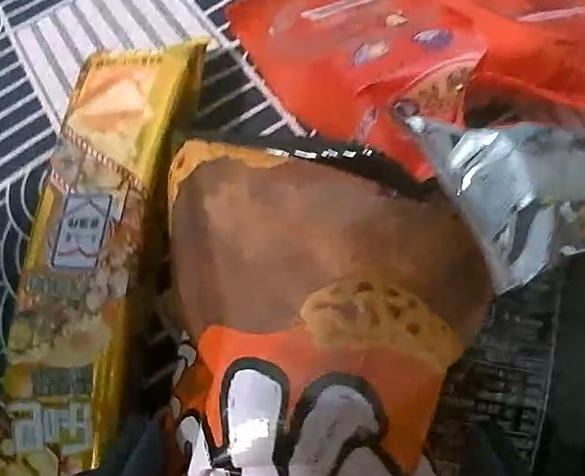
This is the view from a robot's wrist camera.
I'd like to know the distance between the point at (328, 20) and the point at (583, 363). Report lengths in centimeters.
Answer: 13.5 centimetres
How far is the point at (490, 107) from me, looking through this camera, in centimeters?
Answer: 14.4 centimetres
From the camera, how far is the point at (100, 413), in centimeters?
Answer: 12.0 centimetres
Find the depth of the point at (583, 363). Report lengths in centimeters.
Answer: 11.4 centimetres
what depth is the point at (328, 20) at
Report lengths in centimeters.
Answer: 16.4 centimetres
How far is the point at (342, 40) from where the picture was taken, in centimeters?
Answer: 15.5 centimetres
